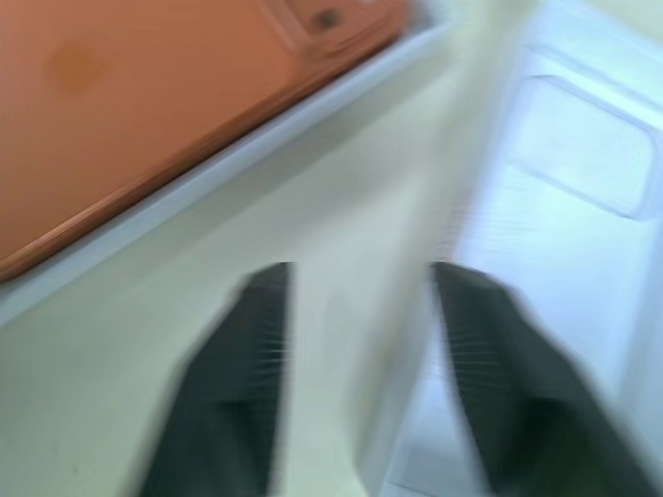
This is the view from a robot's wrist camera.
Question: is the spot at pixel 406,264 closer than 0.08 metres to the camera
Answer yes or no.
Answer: No

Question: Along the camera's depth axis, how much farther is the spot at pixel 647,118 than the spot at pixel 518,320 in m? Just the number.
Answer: 0.107

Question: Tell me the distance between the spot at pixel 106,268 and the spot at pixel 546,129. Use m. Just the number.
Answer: 0.179

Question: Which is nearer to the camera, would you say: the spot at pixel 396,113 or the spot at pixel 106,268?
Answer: spot at pixel 106,268

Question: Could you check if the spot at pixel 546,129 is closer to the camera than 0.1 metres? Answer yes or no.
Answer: No

